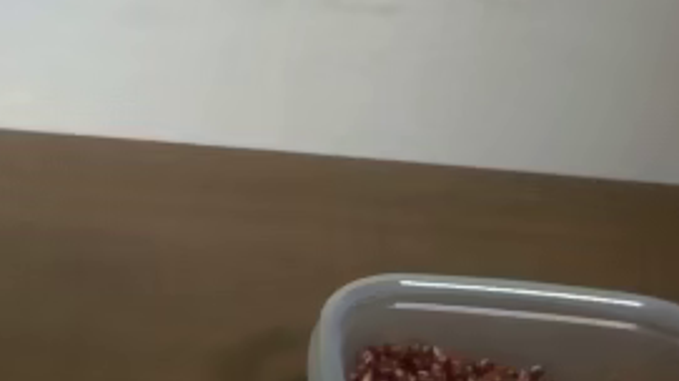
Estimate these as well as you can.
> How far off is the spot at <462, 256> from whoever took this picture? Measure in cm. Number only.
52.8
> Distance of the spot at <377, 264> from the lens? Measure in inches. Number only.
19.8
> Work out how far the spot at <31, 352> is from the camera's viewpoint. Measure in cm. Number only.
37.9
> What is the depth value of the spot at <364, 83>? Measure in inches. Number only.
24.4
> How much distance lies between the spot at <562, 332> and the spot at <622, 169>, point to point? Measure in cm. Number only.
33.9
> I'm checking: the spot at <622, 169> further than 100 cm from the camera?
No.
